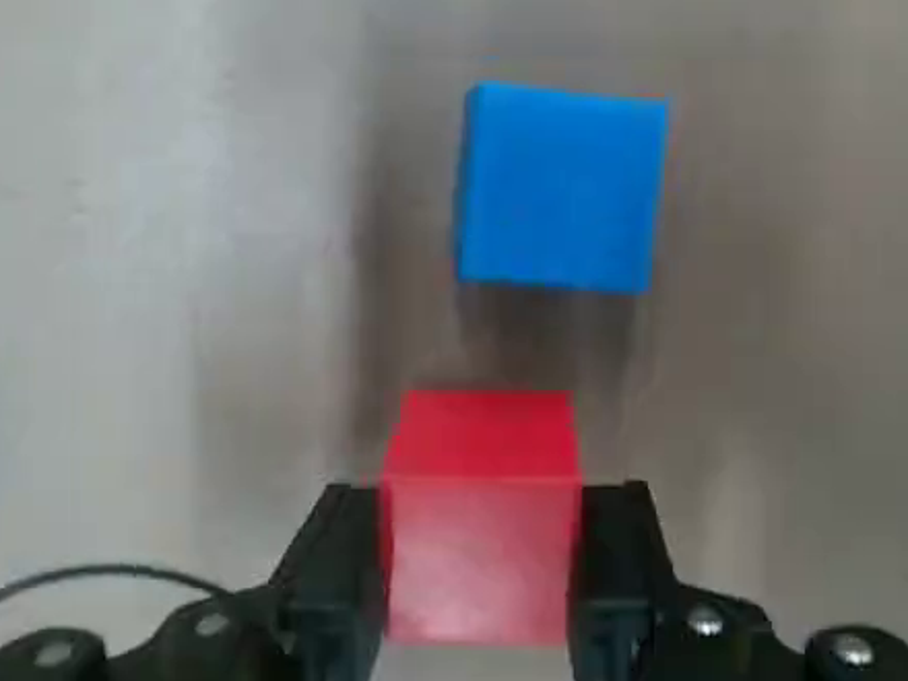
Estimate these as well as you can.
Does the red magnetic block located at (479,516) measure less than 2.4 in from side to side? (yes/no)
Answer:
yes
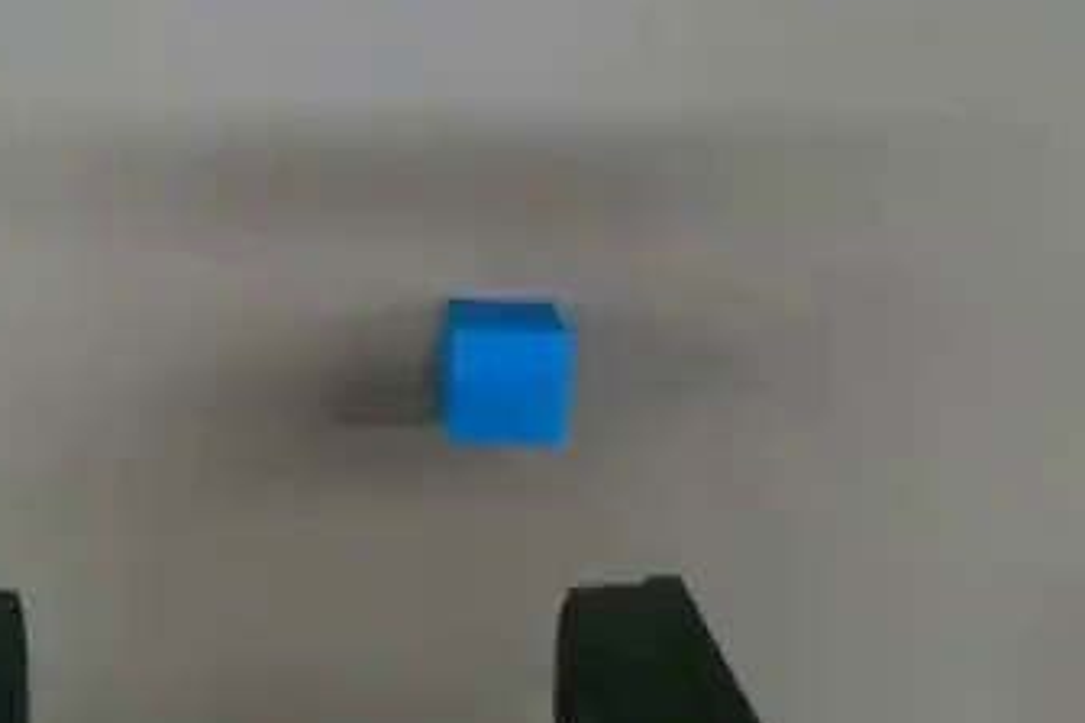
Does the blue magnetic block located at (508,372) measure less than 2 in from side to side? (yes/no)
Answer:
yes
